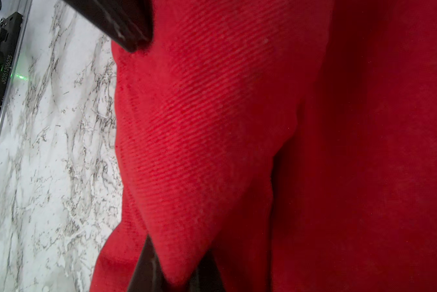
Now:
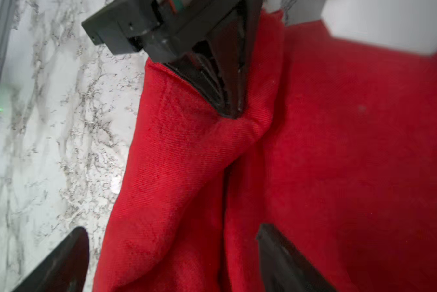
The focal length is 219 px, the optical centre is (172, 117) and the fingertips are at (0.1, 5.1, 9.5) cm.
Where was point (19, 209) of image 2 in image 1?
[24, 204]
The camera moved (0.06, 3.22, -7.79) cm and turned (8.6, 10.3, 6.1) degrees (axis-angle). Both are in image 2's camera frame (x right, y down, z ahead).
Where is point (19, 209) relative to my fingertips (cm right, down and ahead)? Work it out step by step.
In image 1: (24, 204)
Lens distortion: small
Without the rotation = (24, 204) rotated by (-8.6, -10.3, -6.1) degrees = (-45, 286)
Shift in y = 286 - 209 = 77 px
Pixels from centre = 286 - 117 = 169 px
Depth = (focal length · move down - pixels from centre · move ahead) / shift = (219 · 3.22 - 169 · (-7.79)) / 77 = (705.18 - (-1316.51)) / 77 = 2021.69 / 77 = 26.3 cm
Right of the camera ≈ -18.5 cm
Down from the camera ≈ 10.3 cm
From the fingertips = (right, down, depth) - fingertips = (-18.5, 10.3, 26.3) - (0.1, 5.1, 9.5) = (-18.6, 5.2, 16.8) cm
Would the fingertips close on that exact spot? no
